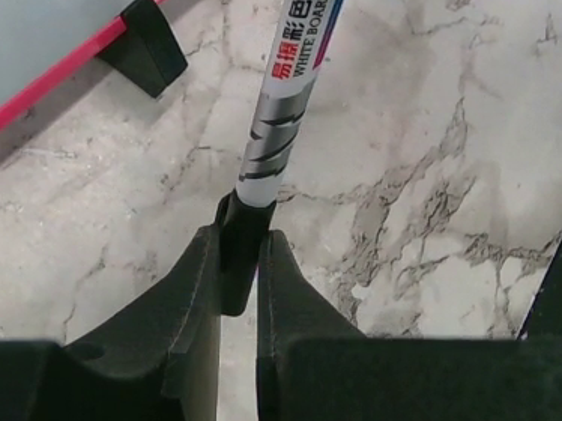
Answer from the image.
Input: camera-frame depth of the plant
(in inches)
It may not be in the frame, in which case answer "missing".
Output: missing
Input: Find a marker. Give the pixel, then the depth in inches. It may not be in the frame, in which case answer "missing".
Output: (280, 101), 4.8 inches
